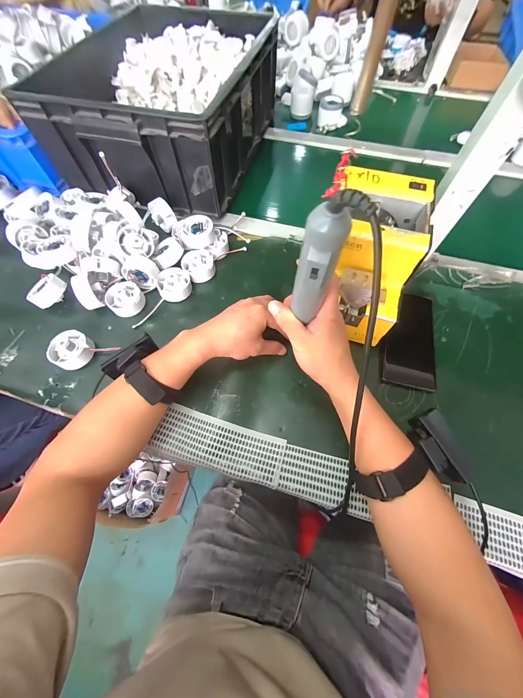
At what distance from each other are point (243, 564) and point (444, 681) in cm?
28.0

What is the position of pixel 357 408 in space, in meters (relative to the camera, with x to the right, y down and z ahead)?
(0.084, 0.052, 0.229)

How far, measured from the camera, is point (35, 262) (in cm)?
44.9

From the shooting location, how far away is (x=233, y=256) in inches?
19.37

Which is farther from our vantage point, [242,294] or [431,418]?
[242,294]

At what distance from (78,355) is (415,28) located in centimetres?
169.3

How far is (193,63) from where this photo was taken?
56.3 cm

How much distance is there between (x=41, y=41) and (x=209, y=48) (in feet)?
1.339

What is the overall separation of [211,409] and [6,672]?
242mm

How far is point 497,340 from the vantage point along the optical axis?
0.400m

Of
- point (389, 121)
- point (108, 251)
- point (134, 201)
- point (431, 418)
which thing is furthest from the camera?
point (389, 121)

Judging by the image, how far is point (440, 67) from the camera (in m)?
0.711

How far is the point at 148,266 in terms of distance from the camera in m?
0.424

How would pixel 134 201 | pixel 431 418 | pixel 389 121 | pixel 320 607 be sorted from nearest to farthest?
pixel 431 418 → pixel 320 607 → pixel 134 201 → pixel 389 121

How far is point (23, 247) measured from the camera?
43.8 centimetres

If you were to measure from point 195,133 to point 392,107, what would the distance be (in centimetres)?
78.4

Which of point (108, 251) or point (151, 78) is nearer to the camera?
point (108, 251)

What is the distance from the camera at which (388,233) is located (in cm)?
30.1

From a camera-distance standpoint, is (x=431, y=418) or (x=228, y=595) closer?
(x=431, y=418)

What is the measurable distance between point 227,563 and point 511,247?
5.000 feet

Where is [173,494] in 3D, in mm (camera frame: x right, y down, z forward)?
(-270, 443, 797)

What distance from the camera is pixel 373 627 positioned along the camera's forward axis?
0.382m

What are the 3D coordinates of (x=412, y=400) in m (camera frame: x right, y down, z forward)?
(0.209, 0.071, 0.362)
